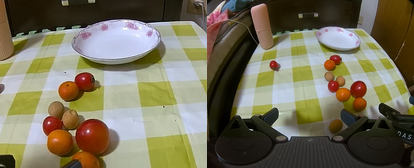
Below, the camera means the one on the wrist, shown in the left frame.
<question>I need to know which is nearer the camera, the empty white flowered plate located at x=117, y=42 or the spot at pixel x=80, y=156. Format: JSON</question>
<answer>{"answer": "spot at pixel x=80, y=156"}</answer>
<question>Work out how far the spot at pixel x=133, y=46 is from the camera's viewpoint. Measure in m. Format: JSON</question>
<answer>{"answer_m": 0.414}</answer>
<question>Camera distance of the spot at pixel x=3, y=74 in m? Format: JSON</question>
<answer>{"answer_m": 0.403}</answer>
<question>does the spot at pixel x=74, y=75 exceed 0.9 m in distance from the camera
Format: JSON</question>
<answer>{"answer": false}</answer>
<question>distance camera the spot at pixel x=56, y=71
Measure in m. Format: JSON</question>
<answer>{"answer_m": 0.382}</answer>
